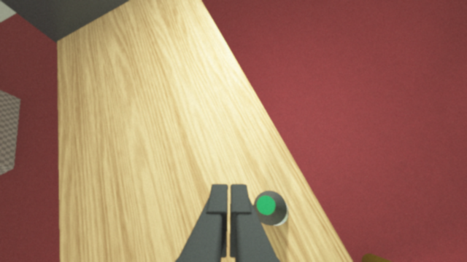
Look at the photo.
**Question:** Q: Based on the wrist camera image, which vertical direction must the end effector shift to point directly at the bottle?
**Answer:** down

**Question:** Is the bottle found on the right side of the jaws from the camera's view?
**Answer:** yes

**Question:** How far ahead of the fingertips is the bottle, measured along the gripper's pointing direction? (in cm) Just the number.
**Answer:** 22.4

